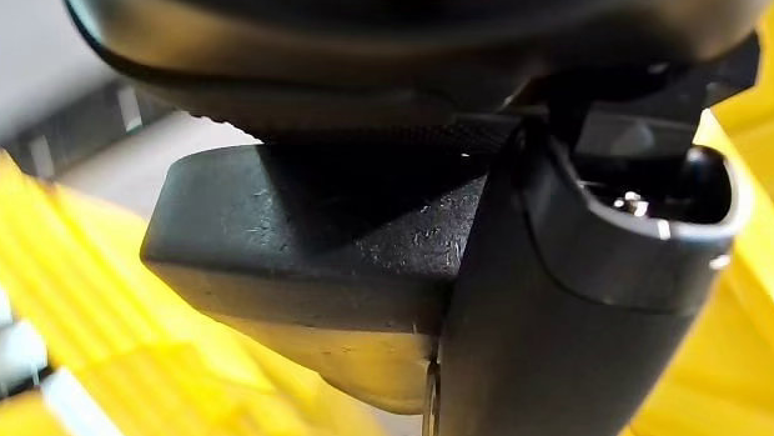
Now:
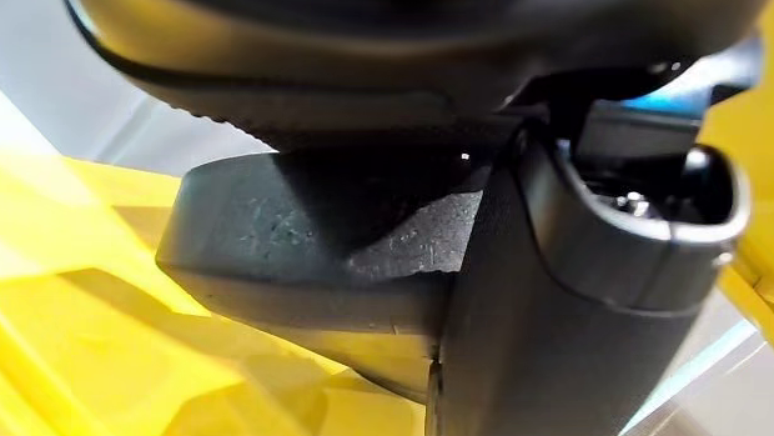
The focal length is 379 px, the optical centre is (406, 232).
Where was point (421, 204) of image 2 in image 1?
moved
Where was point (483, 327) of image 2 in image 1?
on the gripper
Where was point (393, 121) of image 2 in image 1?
on the gripper
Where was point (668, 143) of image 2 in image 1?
on the gripper
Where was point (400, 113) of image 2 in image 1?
on the gripper
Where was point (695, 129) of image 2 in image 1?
on the gripper
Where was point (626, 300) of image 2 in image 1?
on the gripper
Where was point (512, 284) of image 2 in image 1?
on the gripper
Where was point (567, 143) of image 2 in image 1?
on the gripper
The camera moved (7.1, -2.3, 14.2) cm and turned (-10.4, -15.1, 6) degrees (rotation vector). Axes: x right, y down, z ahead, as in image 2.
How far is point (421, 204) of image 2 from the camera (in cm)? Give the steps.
In image 1: it moved, so can't triangulate
Depth ~ 8.3 cm
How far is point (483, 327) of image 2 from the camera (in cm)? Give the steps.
In image 1: it moves with the camera, so can't triangulate
Depth ~ 7.4 cm
